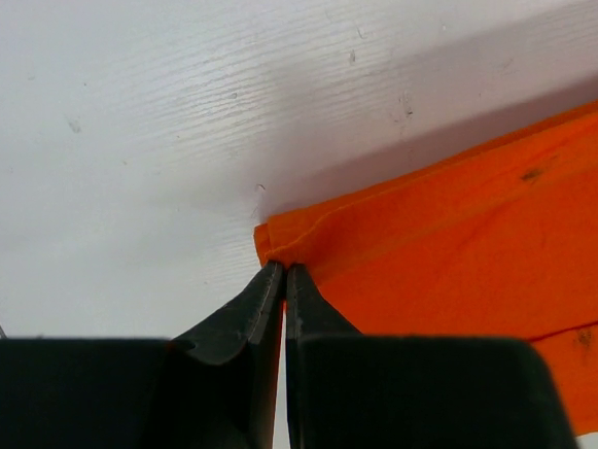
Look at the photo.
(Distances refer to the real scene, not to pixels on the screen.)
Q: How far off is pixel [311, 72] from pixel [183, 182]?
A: 0.098m.
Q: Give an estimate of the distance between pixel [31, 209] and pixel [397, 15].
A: 0.241m.
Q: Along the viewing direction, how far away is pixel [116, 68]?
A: 0.221m.
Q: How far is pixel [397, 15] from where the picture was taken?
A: 0.215m.
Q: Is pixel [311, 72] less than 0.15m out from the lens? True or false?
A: False.
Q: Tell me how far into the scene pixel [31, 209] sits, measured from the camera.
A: 0.243m.
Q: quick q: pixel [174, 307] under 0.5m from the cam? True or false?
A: True.
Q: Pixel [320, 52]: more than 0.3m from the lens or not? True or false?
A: False.
